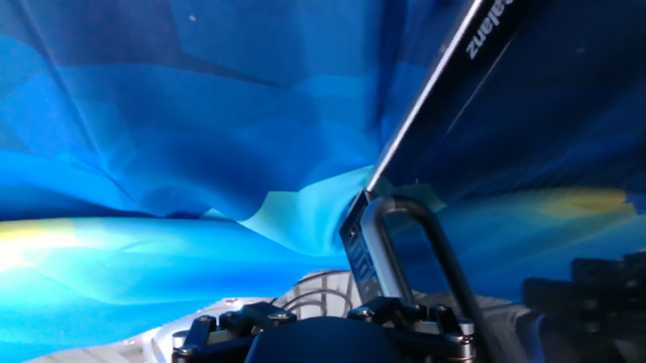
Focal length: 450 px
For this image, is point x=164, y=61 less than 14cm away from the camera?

no

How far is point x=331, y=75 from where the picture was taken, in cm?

Maybe 31.4cm.

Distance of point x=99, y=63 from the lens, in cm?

Somewhere near 26.1cm.

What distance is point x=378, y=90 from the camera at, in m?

About 0.326m from the camera.

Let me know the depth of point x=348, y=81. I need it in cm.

Its depth is about 31.8cm.

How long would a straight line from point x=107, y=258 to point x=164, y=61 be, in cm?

It's about 22.9cm.

